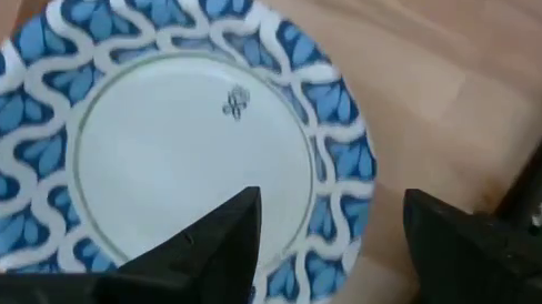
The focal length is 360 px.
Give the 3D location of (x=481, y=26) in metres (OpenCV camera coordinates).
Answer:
(0.101, -0.060, 0.161)

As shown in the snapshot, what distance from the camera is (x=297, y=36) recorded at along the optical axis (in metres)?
0.14

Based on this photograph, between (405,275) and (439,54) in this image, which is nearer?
(439,54)

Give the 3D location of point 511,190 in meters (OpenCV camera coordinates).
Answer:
(0.126, 0.020, 0.178)

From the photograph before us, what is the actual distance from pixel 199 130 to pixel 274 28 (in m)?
0.06

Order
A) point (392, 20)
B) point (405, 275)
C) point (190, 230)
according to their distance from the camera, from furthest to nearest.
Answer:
point (405, 275) > point (392, 20) > point (190, 230)

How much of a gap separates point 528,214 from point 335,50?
0.13 meters

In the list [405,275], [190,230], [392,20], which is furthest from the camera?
[405,275]

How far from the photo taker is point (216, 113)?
0.17 meters

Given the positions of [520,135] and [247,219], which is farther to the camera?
[520,135]

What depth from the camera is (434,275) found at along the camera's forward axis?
0.08 meters

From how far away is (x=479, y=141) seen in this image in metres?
0.17

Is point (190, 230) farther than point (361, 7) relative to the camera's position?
No

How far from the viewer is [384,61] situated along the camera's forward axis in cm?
17.1

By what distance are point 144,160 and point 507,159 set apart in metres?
0.18

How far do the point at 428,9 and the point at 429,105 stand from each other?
4.6cm

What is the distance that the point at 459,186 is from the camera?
181mm

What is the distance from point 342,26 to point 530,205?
131mm

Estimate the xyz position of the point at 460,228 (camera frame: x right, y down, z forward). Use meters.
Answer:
(0.040, 0.016, 0.073)

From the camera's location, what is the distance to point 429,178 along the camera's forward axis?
0.596 feet

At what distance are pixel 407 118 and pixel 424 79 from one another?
2.1cm

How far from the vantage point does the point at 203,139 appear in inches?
6.97

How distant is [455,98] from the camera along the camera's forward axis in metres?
0.17
